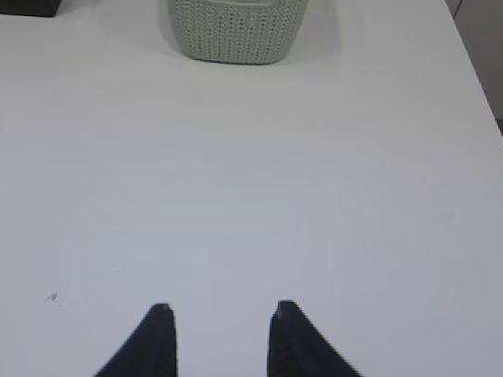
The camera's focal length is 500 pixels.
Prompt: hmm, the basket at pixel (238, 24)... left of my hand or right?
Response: Right, as far as I can tell.

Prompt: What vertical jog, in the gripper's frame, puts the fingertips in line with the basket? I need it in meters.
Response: The basket is 0.038 m up.

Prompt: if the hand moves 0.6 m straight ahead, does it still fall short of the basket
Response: no

